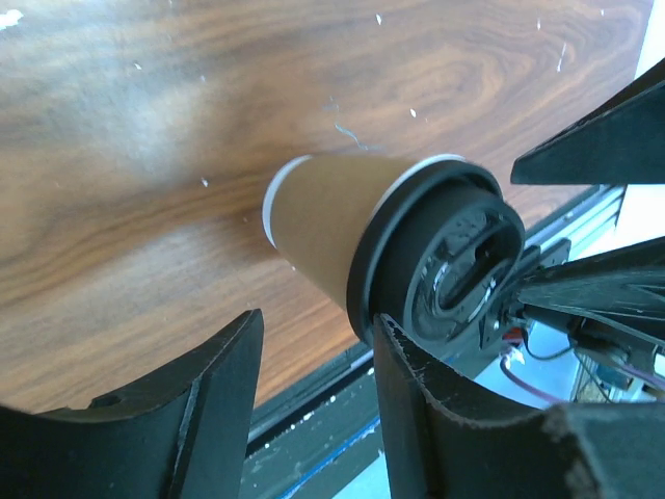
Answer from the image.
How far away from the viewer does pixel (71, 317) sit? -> 6.9 inches.
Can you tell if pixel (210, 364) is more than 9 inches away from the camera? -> Nope.
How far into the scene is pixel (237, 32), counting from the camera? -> 7.2 inches.
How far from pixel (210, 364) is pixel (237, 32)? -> 6.1 inches.
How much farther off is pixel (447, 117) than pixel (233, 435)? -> 7.6 inches.
